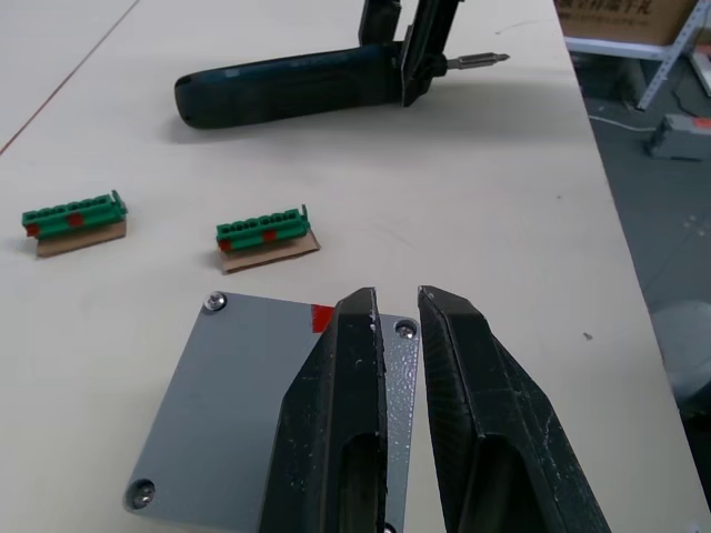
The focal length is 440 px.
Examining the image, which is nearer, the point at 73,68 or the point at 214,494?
the point at 214,494

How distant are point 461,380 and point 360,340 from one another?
17 millimetres

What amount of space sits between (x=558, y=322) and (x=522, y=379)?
6.66 inches

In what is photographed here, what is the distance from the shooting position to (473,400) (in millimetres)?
63

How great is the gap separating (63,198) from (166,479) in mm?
217

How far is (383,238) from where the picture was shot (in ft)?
0.820

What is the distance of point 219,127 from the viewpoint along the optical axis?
298mm

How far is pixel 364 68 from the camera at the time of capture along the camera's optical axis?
29.0 cm

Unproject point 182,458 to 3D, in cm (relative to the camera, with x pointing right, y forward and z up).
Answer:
(-5.0, 12.1, -5.5)

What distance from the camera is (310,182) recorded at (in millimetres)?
275

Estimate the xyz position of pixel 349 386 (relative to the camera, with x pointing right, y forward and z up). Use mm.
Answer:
(-1, 63, -18)

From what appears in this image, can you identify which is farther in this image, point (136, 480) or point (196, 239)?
point (196, 239)

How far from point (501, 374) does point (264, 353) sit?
0.298 feet

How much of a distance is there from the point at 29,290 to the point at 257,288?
0.120 metres

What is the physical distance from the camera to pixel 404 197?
0.883ft

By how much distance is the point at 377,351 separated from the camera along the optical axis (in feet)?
0.230

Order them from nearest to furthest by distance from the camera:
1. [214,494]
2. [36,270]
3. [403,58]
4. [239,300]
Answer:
[214,494] < [239,300] < [36,270] < [403,58]

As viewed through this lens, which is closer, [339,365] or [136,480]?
[339,365]

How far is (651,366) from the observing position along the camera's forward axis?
0.207 metres

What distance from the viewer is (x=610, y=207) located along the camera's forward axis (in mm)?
271

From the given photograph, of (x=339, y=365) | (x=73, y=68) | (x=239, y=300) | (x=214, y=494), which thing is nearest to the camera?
(x=339, y=365)

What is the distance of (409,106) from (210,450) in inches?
10.56

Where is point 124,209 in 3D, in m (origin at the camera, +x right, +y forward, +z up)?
(-0.130, 0.239, 0.030)
